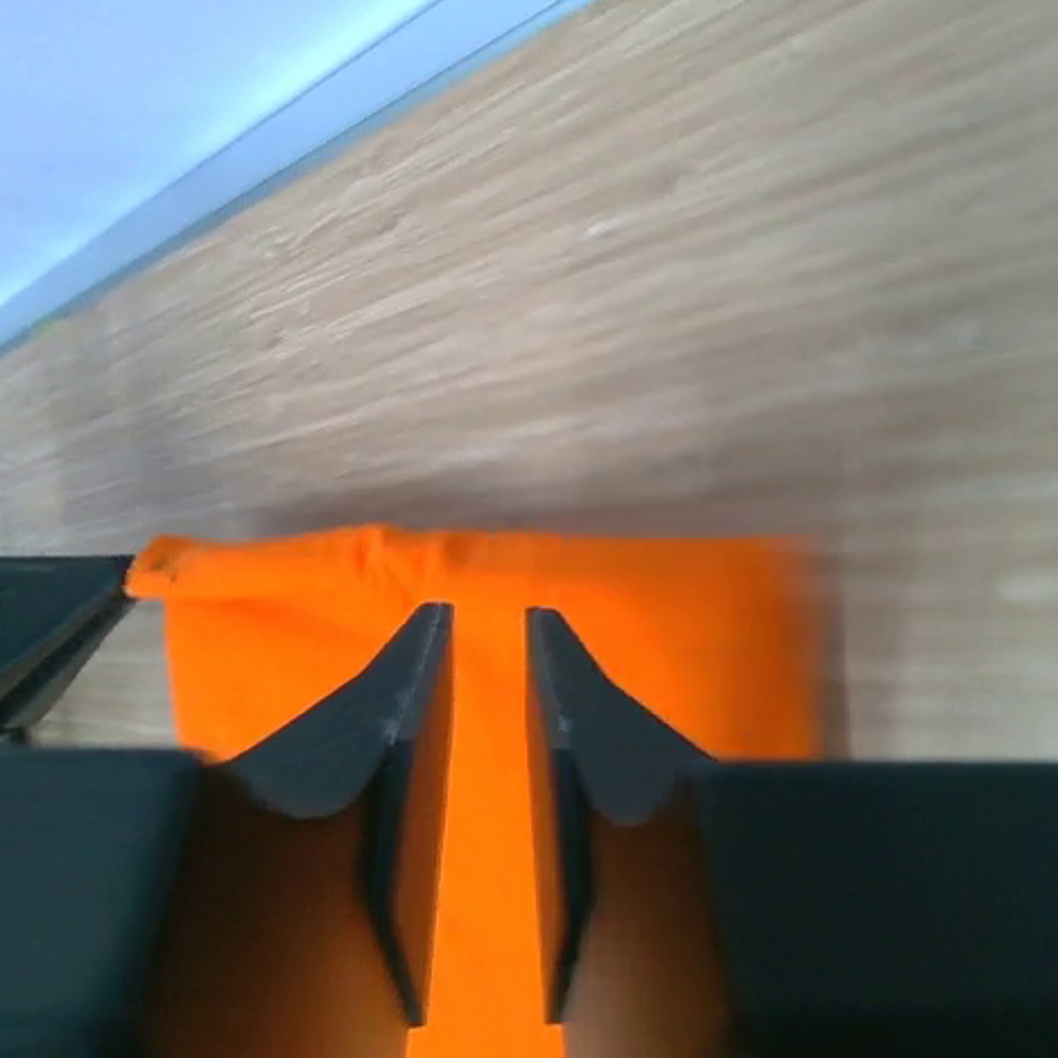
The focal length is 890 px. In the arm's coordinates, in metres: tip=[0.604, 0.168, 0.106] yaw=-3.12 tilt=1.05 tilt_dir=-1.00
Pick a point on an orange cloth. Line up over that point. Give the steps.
Orange cloth: pixel (695, 622)
Going straight down, the gripper lands at: (695, 584)
Offset right in the picture ≈ 0.001 m
Offset up in the picture ≈ -0.008 m
Picture right, in the arm's axes = (cos(yaw), sin(yaw)) = (cos(-3.12), sin(-3.12)) = (-1.000, -0.022)
Picture up, in the arm's axes = (-sin(yaw), cos(yaw)) = (0.022, -1.000)
Move = offset right × picture right + offset up × picture up = 0.001 × (-1.000, -0.022) + (-0.008) × (0.022, -1.000) = (-0.001, 0.008) m
New position = tip + move = (0.604, 0.168) + (-0.001, 0.008) = (0.603, 0.176) m
Length of the move = √((-0.001)² + 0.008²) = 0.008 m
Already lined up (within 0.02 m)? 0.008 < 0.02, so yes
